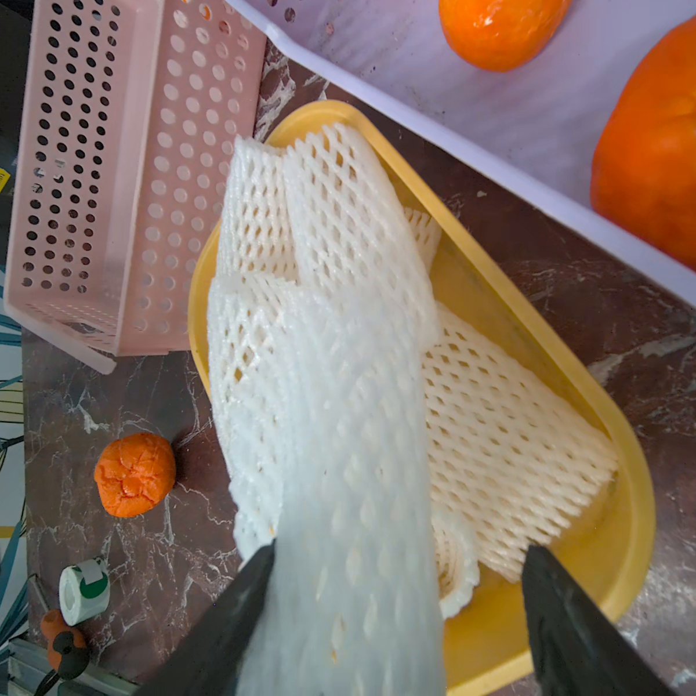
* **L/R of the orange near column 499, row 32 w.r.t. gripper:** Right.
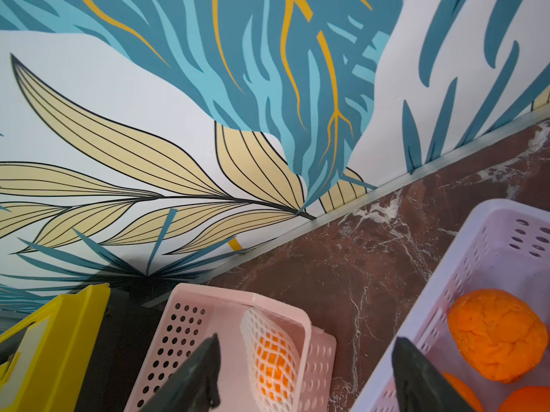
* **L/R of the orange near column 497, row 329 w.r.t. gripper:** Right.
